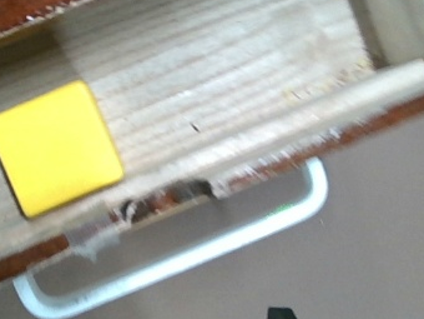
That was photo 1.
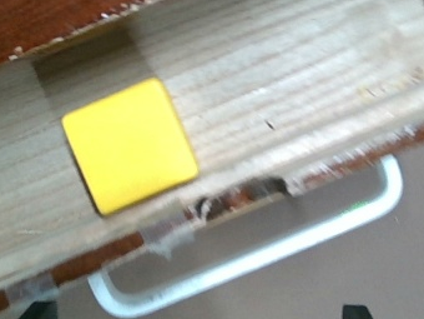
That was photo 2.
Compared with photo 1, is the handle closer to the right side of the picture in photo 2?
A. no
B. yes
B
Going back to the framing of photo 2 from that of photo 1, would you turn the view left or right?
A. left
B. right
A
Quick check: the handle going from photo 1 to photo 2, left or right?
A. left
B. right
B
